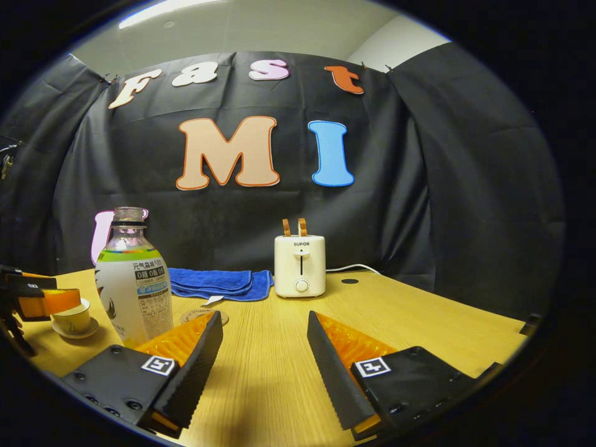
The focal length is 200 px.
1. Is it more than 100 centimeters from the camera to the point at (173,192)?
No
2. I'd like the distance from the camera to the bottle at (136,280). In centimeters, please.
About 9.8 centimeters.
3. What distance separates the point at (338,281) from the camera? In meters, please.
Somewhere near 0.622 meters.
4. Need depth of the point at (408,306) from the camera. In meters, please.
Approximately 0.380 meters.
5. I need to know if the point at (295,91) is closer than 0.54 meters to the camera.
No
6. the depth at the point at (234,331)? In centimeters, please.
It's about 28.3 centimeters away.
